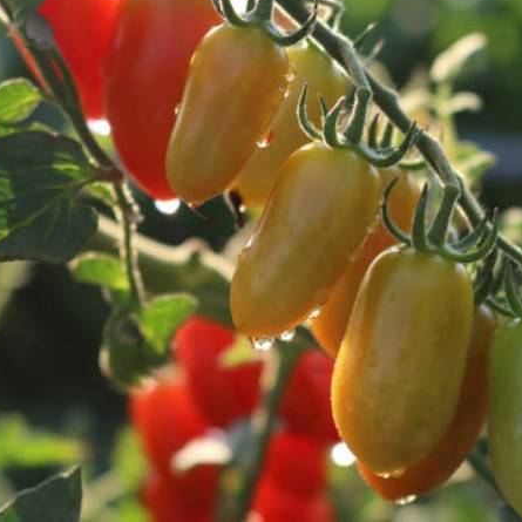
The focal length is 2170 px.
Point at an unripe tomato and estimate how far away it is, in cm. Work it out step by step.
Pixel: (404, 359)
Edges: (375, 472), (427, 253)
Apparent span = √((427 - 375)² + (472 - 253)²) = 225 px
Actual span ≈ 4.4 cm
Distance from the camera = focal length · actual span / apparent span = 2170 · 4.4 / 225 = 42.4 cm
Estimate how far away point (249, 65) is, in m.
0.431
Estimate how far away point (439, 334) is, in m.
0.429
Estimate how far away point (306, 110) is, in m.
0.445
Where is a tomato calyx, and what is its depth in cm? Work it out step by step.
Pixel: (354, 130)
Edges: (297, 106), (407, 153)
Apparent span = √((407 - 297)² + (153 - 106)²) = 120 px
Actual span ≈ 2.4 cm
Distance from the camera = focal length · actual span / apparent span = 2170 · 2.4 / 120 = 43.4 cm
